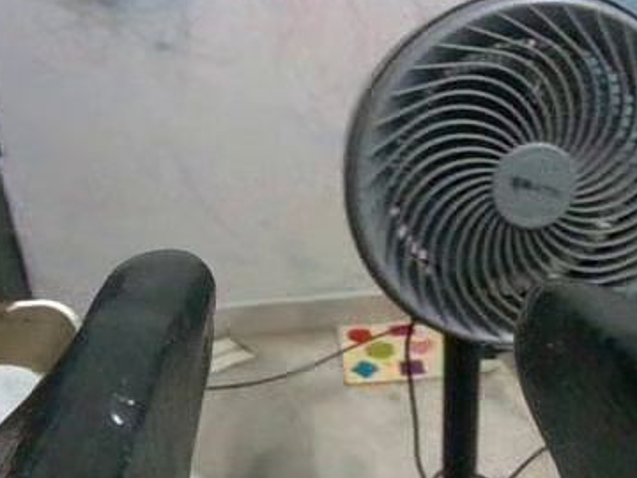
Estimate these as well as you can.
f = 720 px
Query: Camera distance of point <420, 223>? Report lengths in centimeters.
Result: 54 centimeters
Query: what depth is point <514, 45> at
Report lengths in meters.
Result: 0.51 meters
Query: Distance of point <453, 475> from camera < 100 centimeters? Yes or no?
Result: Yes
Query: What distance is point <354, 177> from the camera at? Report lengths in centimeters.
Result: 52 centimeters
